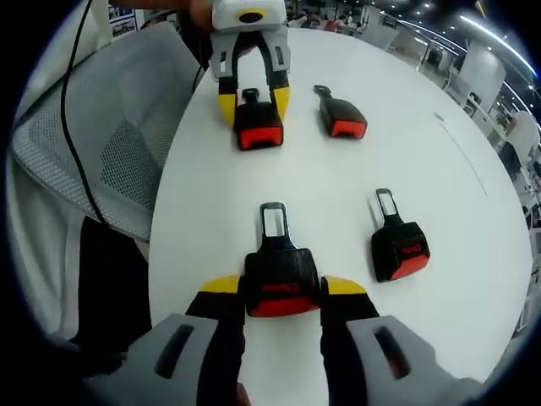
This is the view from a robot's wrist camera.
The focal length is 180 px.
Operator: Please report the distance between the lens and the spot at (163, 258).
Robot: The spot at (163, 258) sits about 13.2 centimetres away.
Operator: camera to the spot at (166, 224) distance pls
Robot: About 14.9 centimetres.
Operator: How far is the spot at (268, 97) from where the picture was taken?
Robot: The spot at (268, 97) sits about 26.7 centimetres away.
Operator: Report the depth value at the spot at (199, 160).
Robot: Roughly 19.0 centimetres from the viewpoint.
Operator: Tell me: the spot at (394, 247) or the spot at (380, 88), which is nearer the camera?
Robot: I'd say the spot at (394, 247).
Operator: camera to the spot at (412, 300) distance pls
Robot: Close to 11.6 centimetres.
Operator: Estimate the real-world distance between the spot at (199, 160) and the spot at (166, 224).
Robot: They're about 8.3 centimetres apart.
